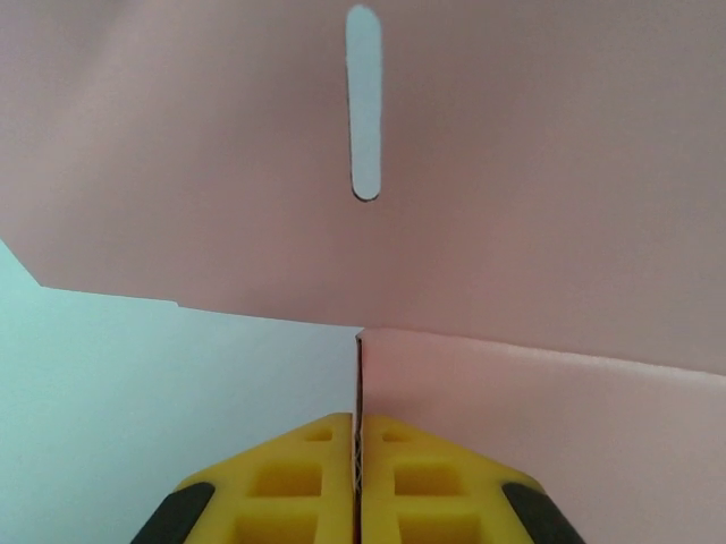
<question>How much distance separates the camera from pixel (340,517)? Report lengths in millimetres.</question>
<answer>Approx. 57 millimetres</answer>
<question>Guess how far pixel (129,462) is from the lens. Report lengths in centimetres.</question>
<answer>Approx. 18.3 centimetres</answer>
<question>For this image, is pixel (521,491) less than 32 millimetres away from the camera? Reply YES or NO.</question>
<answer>NO</answer>
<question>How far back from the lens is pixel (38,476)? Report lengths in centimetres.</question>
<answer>Approx. 19.1 centimetres</answer>
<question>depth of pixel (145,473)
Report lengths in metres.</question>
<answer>Approx. 0.180 metres</answer>
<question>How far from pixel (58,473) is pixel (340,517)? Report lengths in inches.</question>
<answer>Approx. 7.6 inches</answer>
